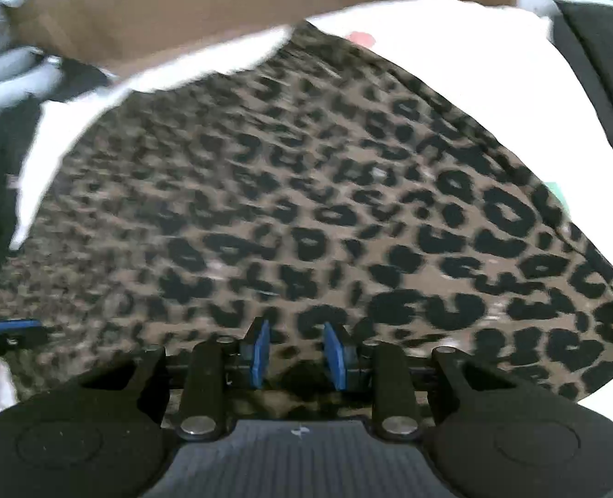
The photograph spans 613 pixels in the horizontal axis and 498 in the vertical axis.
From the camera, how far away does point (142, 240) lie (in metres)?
0.249

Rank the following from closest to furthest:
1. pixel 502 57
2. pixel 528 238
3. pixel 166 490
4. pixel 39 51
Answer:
pixel 166 490, pixel 528 238, pixel 502 57, pixel 39 51

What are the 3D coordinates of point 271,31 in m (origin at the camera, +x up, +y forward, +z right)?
(0.289, 0.387, -0.046)

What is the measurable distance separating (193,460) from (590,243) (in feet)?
0.671

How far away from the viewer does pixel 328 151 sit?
0.243 m

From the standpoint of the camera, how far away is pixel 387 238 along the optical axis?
19.8 cm

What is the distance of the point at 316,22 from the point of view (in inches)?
14.12

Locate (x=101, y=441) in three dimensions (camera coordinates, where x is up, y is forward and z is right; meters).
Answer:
(-0.034, 0.045, -0.036)

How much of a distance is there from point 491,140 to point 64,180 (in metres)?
0.449

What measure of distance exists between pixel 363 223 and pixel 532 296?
109 mm

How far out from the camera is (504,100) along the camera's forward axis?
22.0 cm

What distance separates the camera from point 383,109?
243 millimetres

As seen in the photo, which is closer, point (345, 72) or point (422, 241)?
point (422, 241)

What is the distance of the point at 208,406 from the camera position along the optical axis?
63mm

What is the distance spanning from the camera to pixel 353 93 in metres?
0.259

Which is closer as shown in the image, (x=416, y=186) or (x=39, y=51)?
(x=416, y=186)

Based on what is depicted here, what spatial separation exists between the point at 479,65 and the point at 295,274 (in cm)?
24.0

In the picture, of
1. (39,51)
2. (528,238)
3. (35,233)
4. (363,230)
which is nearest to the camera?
(528,238)

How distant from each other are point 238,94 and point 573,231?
279mm

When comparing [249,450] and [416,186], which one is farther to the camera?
[416,186]

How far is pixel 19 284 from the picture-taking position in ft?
1.023

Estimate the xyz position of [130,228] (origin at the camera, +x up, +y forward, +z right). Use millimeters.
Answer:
(17, 262, -149)

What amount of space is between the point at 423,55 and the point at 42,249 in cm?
46.4
